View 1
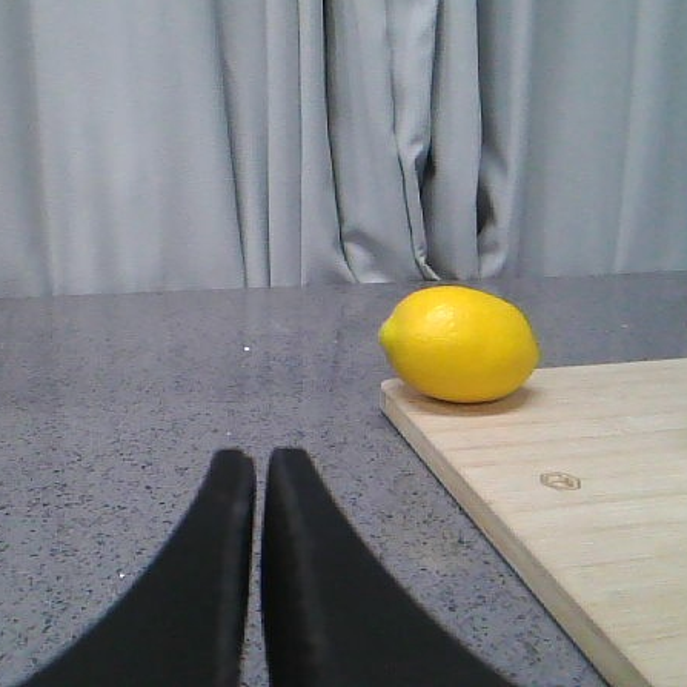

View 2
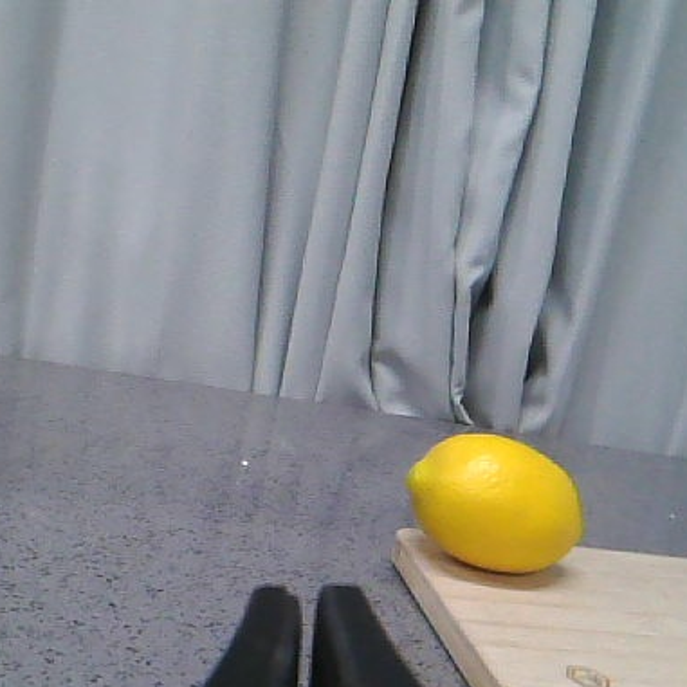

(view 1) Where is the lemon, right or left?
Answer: right
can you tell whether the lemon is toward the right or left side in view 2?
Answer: right
